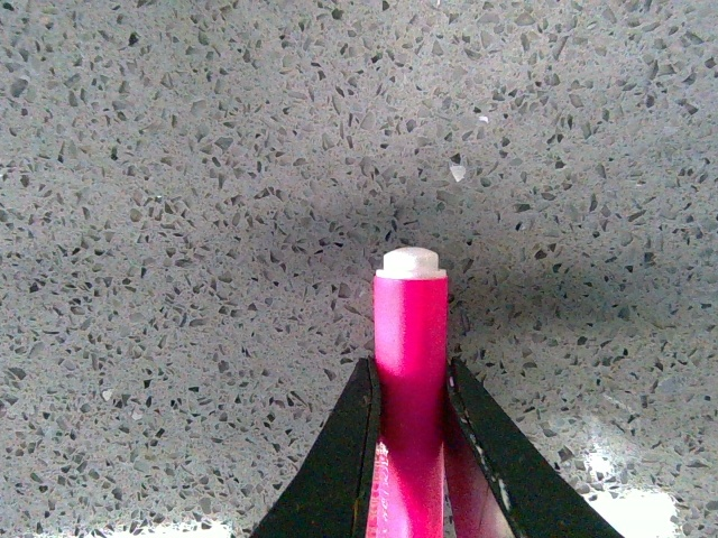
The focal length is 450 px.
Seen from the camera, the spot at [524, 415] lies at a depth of 11 cm.
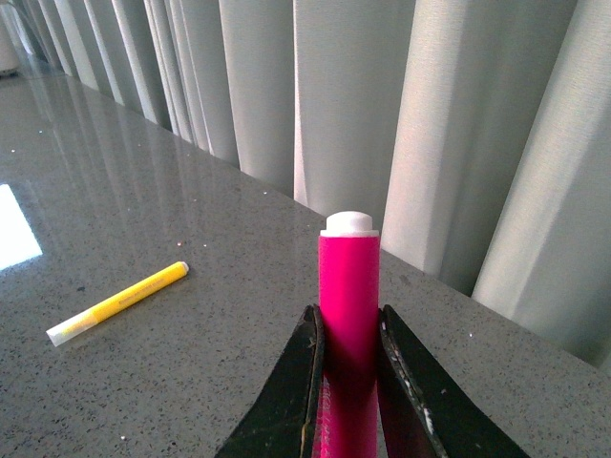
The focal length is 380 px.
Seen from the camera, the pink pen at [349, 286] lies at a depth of 9 cm.
